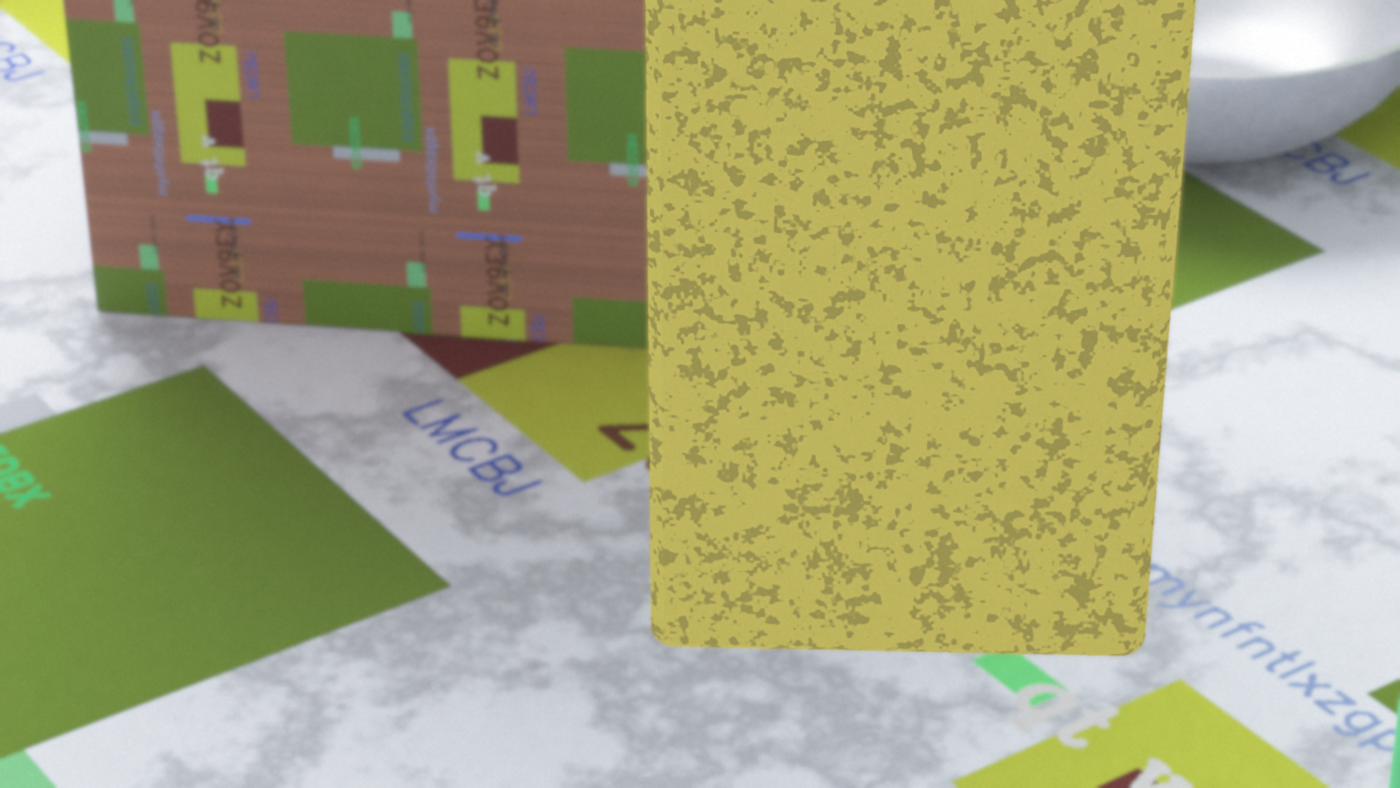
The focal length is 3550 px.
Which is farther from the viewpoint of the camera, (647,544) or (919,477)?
(647,544)

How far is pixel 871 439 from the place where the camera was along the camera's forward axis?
48.5 cm

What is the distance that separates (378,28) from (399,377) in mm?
98

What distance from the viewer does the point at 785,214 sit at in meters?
0.467

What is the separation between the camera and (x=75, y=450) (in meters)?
0.945

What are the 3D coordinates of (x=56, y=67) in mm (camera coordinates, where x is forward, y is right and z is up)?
(1142, -207, 105)

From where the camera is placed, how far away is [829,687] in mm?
852

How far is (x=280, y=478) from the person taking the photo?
0.933m

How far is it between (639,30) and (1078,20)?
0.492 metres

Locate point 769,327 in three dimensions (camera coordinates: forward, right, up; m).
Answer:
(0.476, 0.009, 0.009)

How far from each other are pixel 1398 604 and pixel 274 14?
0.333 metres

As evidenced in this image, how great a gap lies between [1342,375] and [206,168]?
1.041 feet

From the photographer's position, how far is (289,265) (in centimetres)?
99.0

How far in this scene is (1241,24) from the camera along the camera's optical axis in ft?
3.741

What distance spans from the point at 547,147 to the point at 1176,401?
0.184 m

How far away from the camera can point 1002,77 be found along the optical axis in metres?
0.456

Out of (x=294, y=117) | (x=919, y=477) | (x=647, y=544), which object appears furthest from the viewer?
(x=294, y=117)

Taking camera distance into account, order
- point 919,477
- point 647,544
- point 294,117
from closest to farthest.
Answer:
1. point 919,477
2. point 647,544
3. point 294,117

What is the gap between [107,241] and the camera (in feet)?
3.261

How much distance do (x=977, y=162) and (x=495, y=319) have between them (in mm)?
535

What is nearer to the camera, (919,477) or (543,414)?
(919,477)

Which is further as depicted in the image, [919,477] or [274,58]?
[274,58]

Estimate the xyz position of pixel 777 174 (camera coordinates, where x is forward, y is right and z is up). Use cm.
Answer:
(46.4, 1.0, 2.9)
